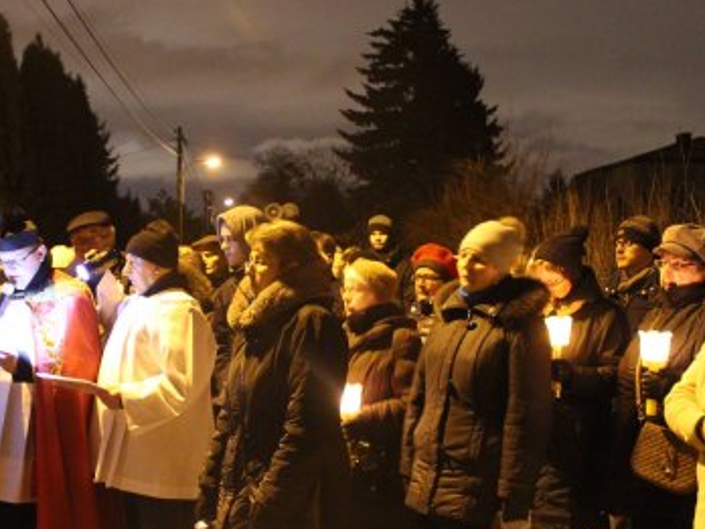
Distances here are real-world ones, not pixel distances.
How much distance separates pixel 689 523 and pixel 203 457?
2.57 meters

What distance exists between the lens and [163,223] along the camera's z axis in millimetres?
6220

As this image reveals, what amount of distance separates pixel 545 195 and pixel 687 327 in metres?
15.4

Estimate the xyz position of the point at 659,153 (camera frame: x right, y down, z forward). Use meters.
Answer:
(14.12, -5.10, 50.09)

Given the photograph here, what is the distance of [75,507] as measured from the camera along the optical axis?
19.5 ft

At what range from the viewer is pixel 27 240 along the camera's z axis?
604cm

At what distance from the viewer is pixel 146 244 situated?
19.2 feet

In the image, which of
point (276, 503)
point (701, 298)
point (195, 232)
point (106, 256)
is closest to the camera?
point (276, 503)

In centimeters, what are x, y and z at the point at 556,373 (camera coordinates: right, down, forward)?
(99, 54, 519)

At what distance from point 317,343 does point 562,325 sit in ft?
4.47

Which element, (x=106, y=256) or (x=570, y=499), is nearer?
(x=570, y=499)

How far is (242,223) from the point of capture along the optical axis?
7503 mm

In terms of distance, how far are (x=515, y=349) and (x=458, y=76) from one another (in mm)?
51414

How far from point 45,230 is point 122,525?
2327 centimetres

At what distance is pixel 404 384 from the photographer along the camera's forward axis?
576cm

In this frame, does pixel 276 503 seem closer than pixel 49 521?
Yes

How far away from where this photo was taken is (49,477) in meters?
5.93

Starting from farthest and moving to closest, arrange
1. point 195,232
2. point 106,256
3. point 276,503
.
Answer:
point 195,232 → point 106,256 → point 276,503

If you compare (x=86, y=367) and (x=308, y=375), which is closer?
(x=308, y=375)

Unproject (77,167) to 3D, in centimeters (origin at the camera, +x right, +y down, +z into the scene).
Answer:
(-909, -323, 3408)

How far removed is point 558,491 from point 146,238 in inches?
104

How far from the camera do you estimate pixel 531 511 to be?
4.84 meters

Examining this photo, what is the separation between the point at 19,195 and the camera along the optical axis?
2256 cm
